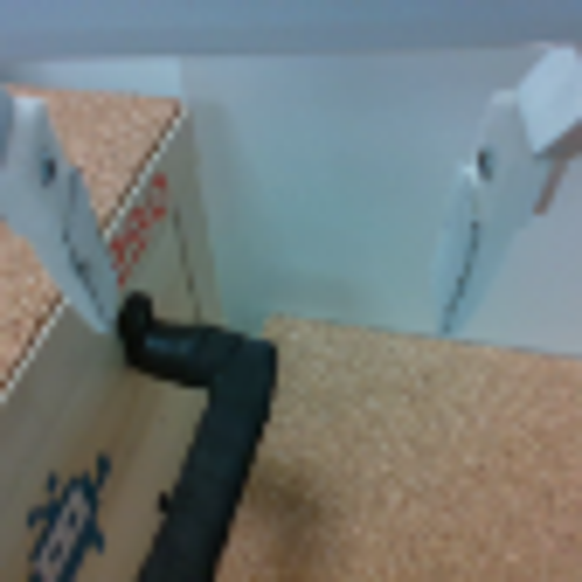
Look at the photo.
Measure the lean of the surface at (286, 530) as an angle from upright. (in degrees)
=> 90°.
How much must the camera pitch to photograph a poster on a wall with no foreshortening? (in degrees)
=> 46°.
